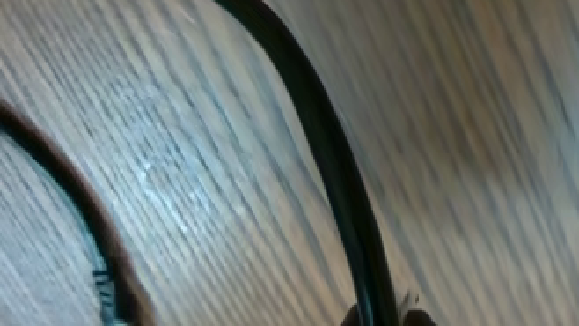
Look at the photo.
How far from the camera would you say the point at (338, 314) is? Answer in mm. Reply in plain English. Measured from the camera, the point at (338, 314) is 166 mm away.
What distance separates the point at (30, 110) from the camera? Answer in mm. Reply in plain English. In this image, the depth of the point at (30, 110) is roughly 168 mm.
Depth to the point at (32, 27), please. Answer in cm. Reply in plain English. The estimated depth of the point at (32, 27) from the camera is 15.8 cm.
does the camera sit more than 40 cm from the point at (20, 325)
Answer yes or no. no
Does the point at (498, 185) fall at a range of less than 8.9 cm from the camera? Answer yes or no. no
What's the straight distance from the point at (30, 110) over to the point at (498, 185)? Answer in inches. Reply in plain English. In the real scene, the point at (30, 110) and the point at (498, 185) are separated by 5.0 in, point to point.
